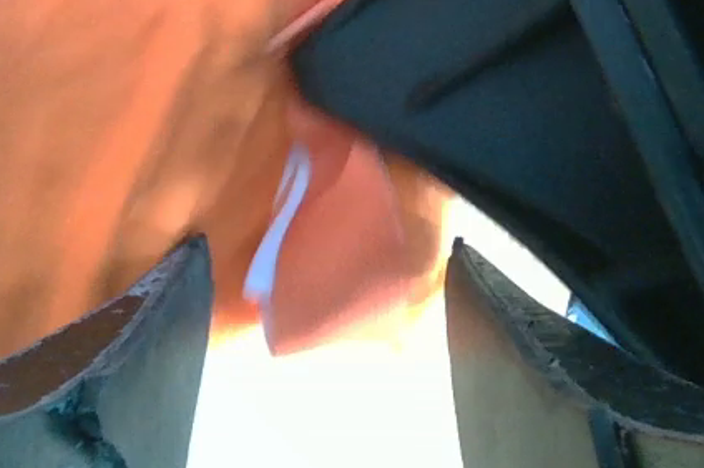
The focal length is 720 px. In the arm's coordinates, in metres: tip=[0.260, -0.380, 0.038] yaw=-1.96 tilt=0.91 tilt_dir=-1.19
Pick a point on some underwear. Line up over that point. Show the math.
Underwear: at (100, 100)
Spot straight below the gripper: (262, 224)
Gap right in the picture ≈ -0.037 m
Gap up in the picture ≈ 0.034 m
Picture right, in the arm's axes = (cos(yaw), sin(yaw)) = (cos(-1.96), sin(-1.96)) = (-0.379, -0.925)
Picture up, in the arm's axes = (-sin(yaw), cos(yaw)) = (0.925, -0.379)
Move = gap right × picture right + gap up × picture up = -0.037 × (-0.379, -0.925) + 0.034 × (0.925, -0.379) = (0.045, 0.021) m
Target = tip + move = (0.260, -0.380) + (0.045, 0.021) = (0.305, -0.359) m
Length of the move = √(0.045² + 0.021²) = 0.050 m
Lined up already (within 0.02 m)? 0.050 ≥ 0.02, so no
